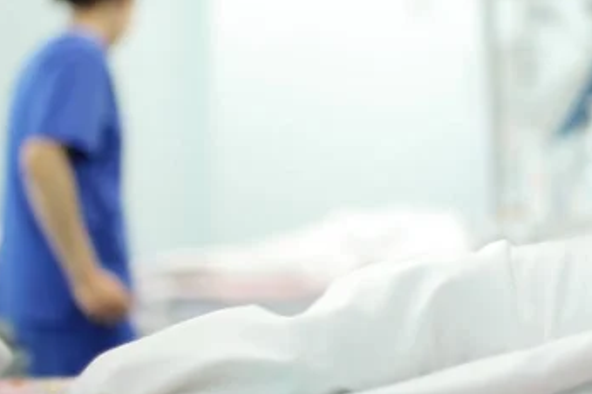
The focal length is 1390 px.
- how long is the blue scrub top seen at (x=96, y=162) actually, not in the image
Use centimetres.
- Maybe 67.0 centimetres.
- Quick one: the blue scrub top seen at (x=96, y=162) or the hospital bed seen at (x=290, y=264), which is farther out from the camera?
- The hospital bed is the more distant one.
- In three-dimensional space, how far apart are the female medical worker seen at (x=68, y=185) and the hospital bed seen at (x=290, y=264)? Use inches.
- Somewhere around 44.7 inches.
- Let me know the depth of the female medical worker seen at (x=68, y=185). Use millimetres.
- That's 3071 millimetres.
